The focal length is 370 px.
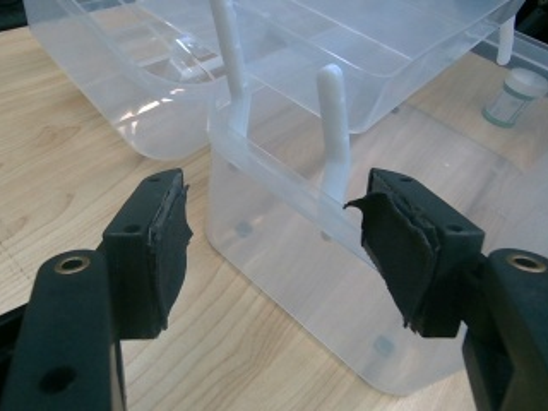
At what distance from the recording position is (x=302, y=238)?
191mm

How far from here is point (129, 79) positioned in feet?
0.714

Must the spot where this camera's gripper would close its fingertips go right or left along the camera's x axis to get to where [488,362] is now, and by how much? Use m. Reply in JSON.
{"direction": "right", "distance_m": 0.043}

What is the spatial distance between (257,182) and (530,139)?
38.0 cm

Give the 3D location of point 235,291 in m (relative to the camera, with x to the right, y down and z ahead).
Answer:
(-0.025, 0.056, 0.238)

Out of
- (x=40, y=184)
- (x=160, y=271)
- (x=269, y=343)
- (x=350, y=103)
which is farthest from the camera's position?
(x=40, y=184)

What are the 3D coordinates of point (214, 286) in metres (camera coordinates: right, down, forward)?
(-0.038, 0.052, 0.237)

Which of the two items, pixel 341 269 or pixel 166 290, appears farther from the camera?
pixel 341 269

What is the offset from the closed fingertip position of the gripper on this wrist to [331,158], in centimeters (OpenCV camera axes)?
(2.7, -1.6, 5.5)

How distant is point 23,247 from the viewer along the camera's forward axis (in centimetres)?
22.5

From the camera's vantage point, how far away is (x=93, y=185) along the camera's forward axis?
268 millimetres

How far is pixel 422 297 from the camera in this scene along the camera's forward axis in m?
0.084

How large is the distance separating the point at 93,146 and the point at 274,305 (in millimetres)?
193

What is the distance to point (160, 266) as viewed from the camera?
0.264 ft

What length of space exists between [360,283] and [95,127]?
0.836 feet

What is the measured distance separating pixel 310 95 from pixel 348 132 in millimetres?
23

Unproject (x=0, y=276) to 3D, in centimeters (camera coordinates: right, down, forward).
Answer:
(-16.4, 4.3, 21.1)

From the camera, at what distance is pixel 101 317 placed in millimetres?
59

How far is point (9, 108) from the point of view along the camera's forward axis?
0.301 m

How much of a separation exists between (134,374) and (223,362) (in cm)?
4.8

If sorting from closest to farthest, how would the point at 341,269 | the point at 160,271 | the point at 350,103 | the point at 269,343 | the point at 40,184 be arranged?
1. the point at 160,271
2. the point at 350,103
3. the point at 341,269
4. the point at 269,343
5. the point at 40,184

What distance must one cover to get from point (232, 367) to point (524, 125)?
409 millimetres

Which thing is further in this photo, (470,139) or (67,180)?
(470,139)

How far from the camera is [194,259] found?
0.247 meters

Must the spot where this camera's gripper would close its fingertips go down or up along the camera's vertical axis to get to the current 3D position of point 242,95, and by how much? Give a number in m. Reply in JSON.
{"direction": "up", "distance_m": 0.049}

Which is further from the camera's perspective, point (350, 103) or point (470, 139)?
point (470, 139)

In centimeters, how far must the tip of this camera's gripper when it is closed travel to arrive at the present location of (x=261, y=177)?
6.9
